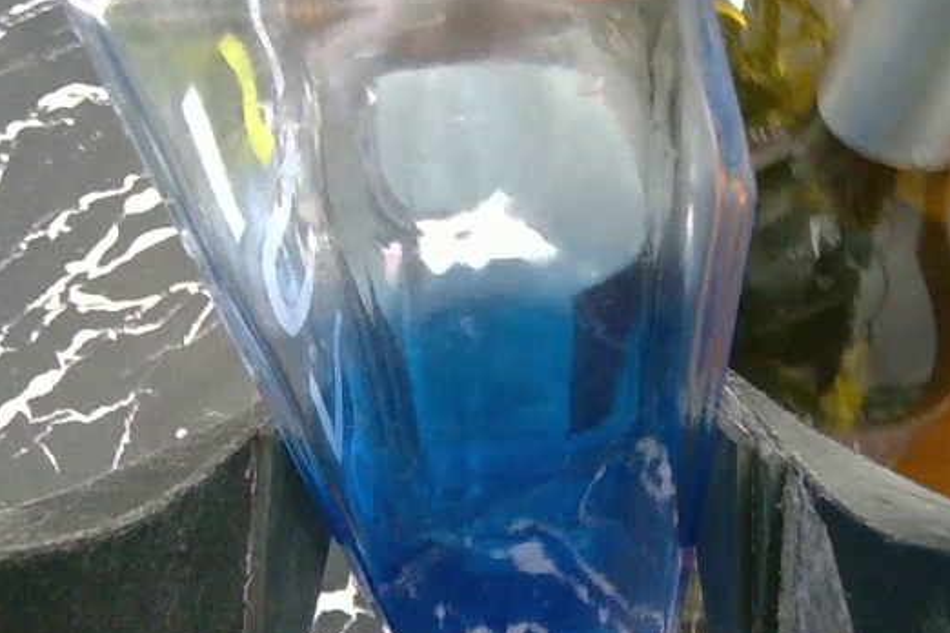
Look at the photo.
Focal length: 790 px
From the wrist camera view, how far is the blue bottle from the fingertips?
A. 5.3 centimeters
B. 8.9 centimeters
C. 3.2 centimeters
=> B
